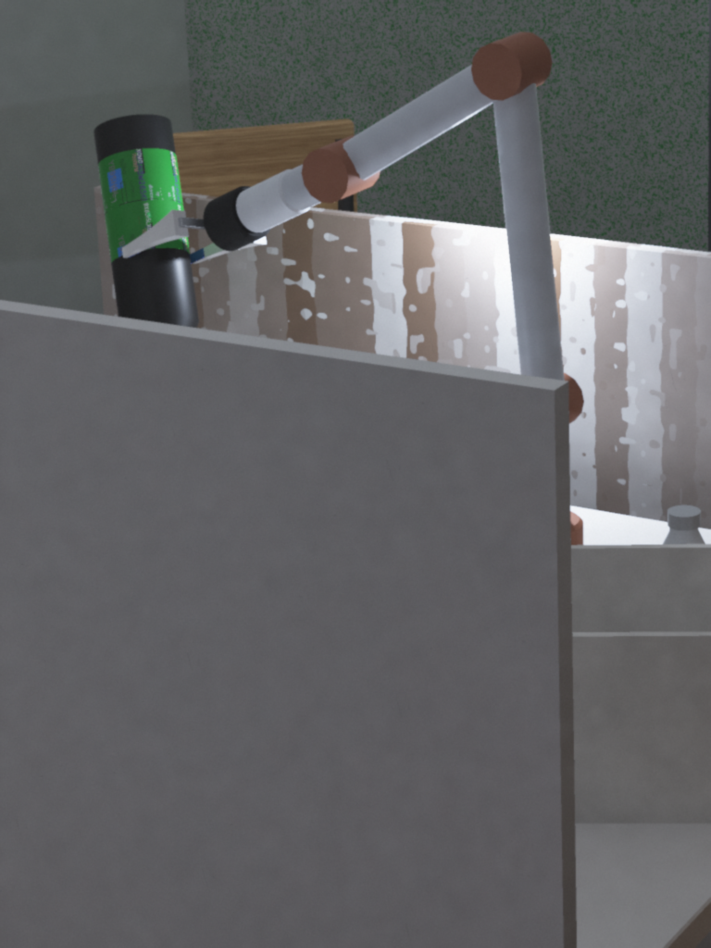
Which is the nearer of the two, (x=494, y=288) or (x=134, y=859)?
(x=134, y=859)

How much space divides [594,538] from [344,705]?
0.989 m

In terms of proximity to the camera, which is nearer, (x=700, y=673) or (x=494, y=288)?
(x=700, y=673)

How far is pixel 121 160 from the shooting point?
2.943 m

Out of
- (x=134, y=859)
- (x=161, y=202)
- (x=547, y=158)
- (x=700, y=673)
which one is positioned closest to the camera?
(x=134, y=859)

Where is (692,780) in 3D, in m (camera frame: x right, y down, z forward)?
(0.278, 0.253, 2.197)

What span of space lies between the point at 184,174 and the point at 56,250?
1641 mm

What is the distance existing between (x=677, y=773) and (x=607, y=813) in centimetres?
6.8

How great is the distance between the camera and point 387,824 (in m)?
1.885

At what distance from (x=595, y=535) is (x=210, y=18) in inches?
147.10

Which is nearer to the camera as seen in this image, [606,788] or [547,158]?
[606,788]

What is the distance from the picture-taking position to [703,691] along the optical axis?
7.112ft

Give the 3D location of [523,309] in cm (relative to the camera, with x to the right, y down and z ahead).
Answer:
(17.0, -16.6, 269.0)

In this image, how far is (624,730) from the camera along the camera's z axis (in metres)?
2.186

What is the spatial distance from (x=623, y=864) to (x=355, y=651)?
417 millimetres

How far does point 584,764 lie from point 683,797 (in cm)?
8.7

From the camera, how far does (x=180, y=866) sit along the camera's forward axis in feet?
6.574

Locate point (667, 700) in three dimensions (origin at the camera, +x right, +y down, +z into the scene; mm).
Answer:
(255, 185, 2173)

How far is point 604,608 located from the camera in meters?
2.357

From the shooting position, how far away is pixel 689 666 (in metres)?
2.161

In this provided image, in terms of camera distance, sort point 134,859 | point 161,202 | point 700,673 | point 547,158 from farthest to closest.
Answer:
point 547,158
point 161,202
point 700,673
point 134,859

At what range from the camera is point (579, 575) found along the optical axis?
2.348 meters

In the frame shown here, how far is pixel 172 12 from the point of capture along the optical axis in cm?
633.0
